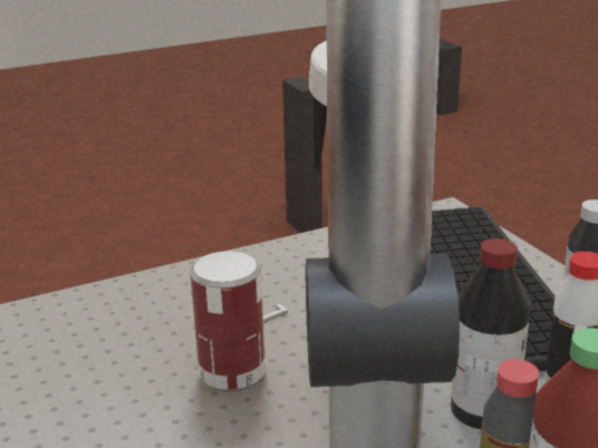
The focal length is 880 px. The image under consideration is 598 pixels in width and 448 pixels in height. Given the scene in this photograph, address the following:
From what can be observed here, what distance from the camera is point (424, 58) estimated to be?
0.507 m

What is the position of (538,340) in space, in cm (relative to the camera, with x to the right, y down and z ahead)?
(24.1, 11.7, 88.3)

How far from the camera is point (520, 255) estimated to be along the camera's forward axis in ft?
3.453

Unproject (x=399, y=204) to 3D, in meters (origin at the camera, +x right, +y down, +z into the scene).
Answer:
(0.061, -0.012, 0.534)

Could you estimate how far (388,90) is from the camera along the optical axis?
1.658ft

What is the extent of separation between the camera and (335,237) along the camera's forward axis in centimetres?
55.9

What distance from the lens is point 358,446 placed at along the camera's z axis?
0.609 m

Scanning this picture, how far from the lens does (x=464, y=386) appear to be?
2.549 feet

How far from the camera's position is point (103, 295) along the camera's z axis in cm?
101.4

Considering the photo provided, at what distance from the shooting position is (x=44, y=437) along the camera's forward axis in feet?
2.586

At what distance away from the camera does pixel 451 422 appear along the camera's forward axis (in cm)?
79.5
